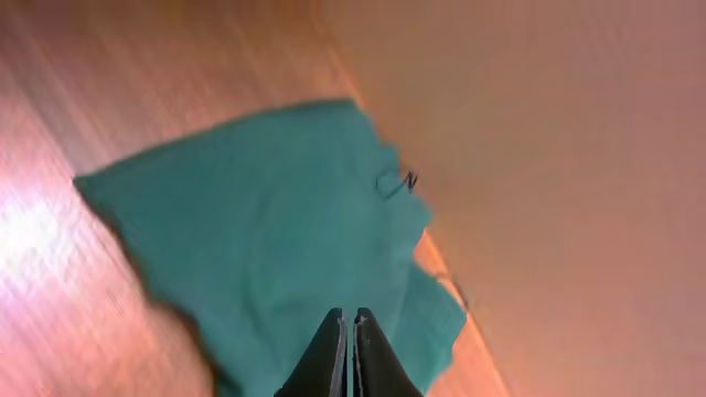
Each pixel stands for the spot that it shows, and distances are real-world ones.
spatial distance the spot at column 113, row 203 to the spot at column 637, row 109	35 centimeters
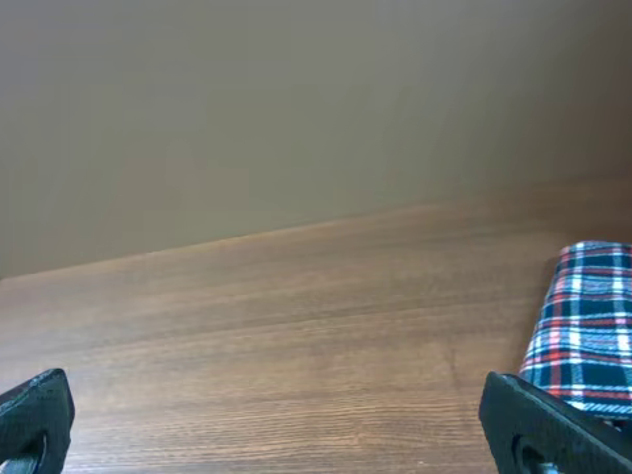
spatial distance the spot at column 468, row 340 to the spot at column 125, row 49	51 centimeters
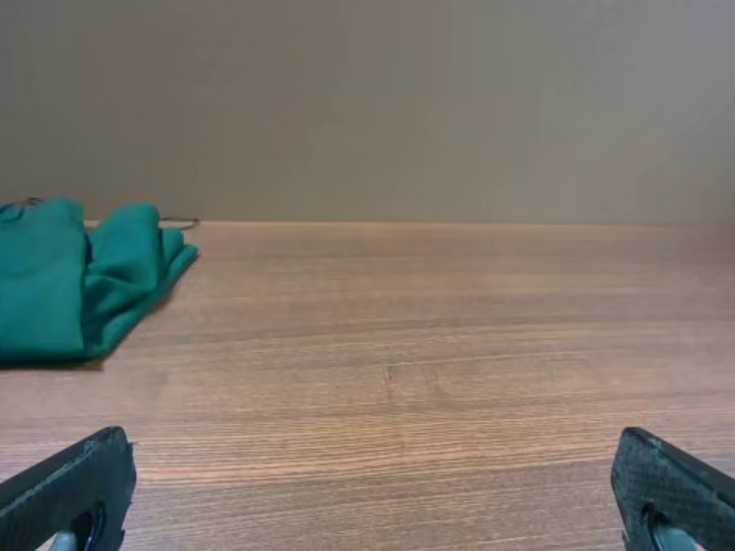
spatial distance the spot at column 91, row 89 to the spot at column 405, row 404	46 centimeters
